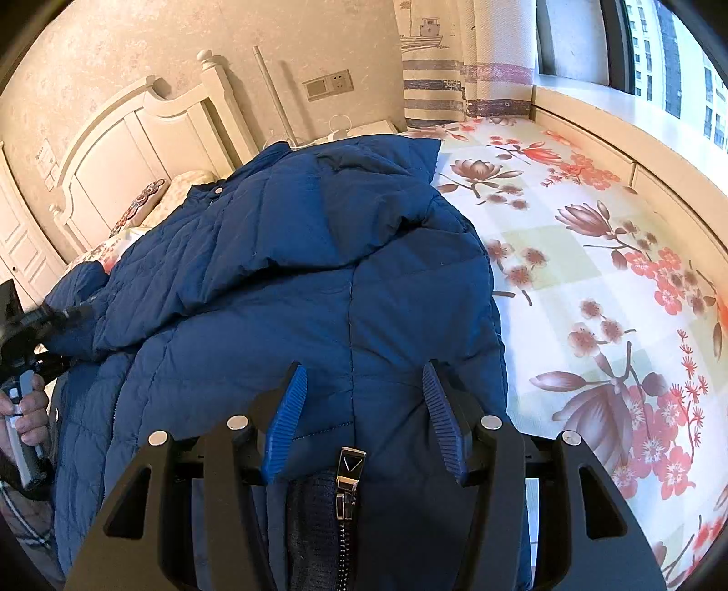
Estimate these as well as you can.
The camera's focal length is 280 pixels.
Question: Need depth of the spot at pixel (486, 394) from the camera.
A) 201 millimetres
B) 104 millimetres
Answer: B)

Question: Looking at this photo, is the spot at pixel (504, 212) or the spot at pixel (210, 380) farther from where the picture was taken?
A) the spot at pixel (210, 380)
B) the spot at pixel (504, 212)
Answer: B)

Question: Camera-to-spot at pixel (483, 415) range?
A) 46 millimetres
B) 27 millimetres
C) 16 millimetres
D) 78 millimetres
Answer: D)

